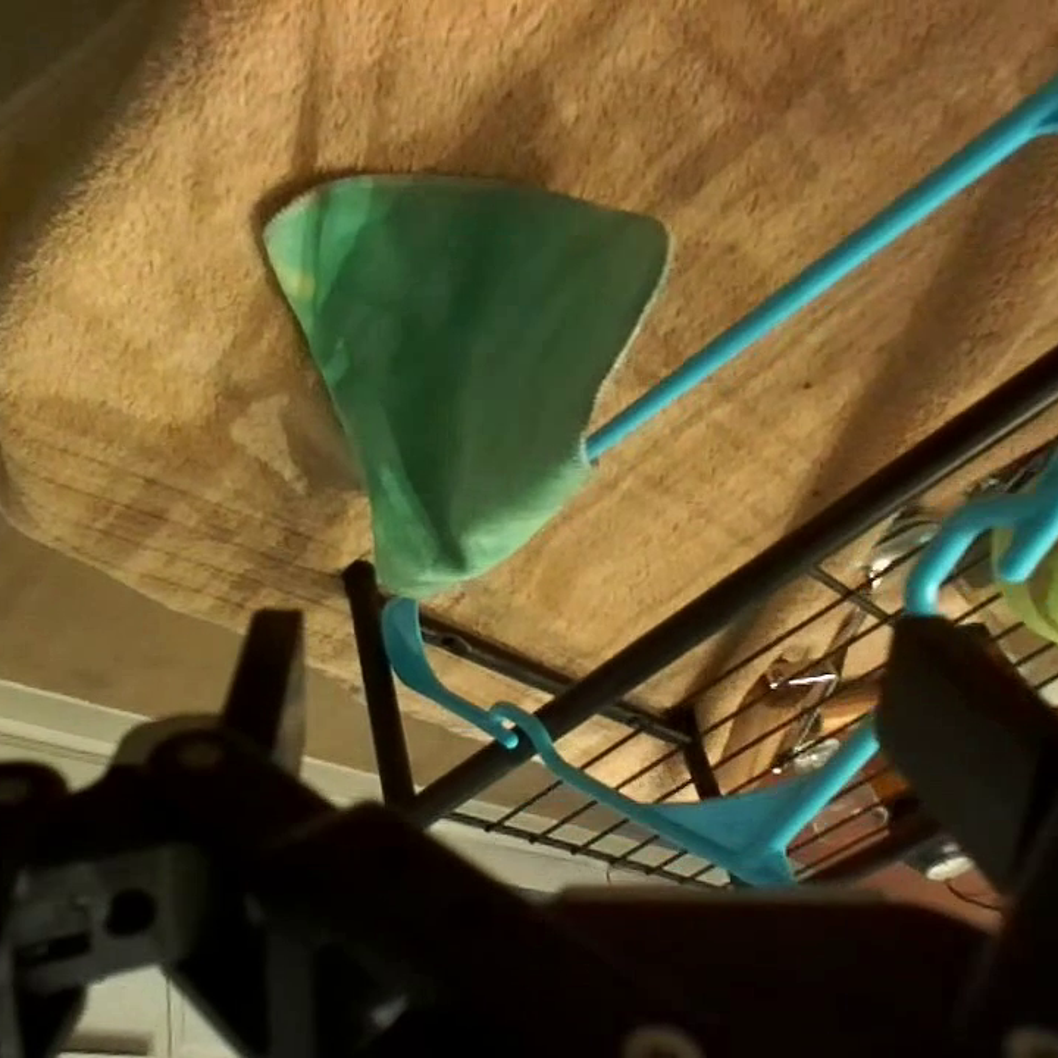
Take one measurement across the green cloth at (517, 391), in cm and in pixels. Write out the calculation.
Real span ≈ 12.7 cm
Edge pixels: (443, 178), (558, 508)
Span in pixels = √((558 − 443)² + (508 − 178)²) = 349 px
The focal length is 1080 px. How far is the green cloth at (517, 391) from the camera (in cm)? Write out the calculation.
Depth = focal length × real span ÷ span in pixels = 1080 × 12.7 ÷ 349 = 39.3 cm
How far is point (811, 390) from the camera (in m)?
0.507
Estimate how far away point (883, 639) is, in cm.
68.4
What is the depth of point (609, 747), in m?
0.716
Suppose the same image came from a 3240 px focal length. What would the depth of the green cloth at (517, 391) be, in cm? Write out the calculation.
Depth = focal length × real span ÷ span in pixels = 3240 × 12.7 ÷ 349 = 117.9 cm
